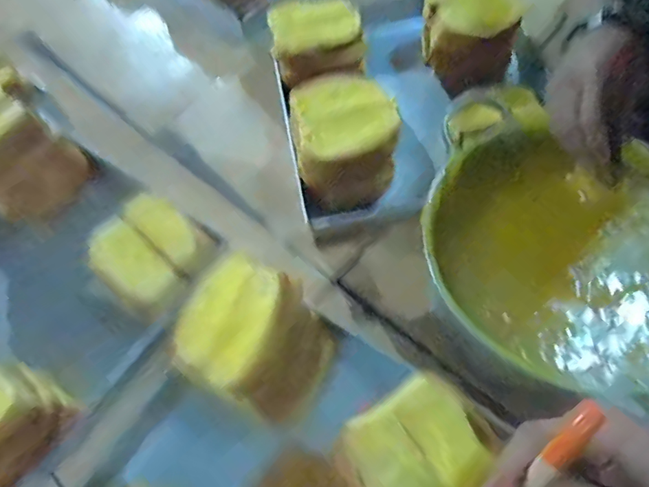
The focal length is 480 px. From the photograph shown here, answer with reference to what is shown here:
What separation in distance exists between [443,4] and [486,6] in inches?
2.52

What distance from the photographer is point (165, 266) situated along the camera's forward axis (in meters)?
0.592

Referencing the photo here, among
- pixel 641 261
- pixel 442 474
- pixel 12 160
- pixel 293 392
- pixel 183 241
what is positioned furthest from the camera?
pixel 12 160

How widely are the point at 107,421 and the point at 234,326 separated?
0.871 feet

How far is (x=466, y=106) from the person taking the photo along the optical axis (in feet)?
1.908

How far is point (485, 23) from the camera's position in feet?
2.279

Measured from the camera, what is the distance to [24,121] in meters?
0.698

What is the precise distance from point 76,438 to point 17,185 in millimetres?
364

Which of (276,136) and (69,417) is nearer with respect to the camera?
(69,417)

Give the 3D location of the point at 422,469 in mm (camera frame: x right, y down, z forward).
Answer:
(71, 164, 342)

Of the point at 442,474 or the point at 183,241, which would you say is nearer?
the point at 442,474

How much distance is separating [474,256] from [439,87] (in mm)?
413

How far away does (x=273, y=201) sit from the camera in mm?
747

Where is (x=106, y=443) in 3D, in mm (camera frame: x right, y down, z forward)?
(-279, 256, 627)

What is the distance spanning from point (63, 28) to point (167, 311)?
0.704m

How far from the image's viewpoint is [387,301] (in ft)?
2.090

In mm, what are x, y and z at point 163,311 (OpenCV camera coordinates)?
(-187, 80, 569)

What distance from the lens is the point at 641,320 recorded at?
0.435 m

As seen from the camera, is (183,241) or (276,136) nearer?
(183,241)

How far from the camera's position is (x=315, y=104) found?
0.635m

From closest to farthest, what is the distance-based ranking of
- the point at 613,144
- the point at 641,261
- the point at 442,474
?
the point at 442,474
the point at 613,144
the point at 641,261

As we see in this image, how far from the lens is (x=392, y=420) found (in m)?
0.352

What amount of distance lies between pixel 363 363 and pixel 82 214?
49.1cm
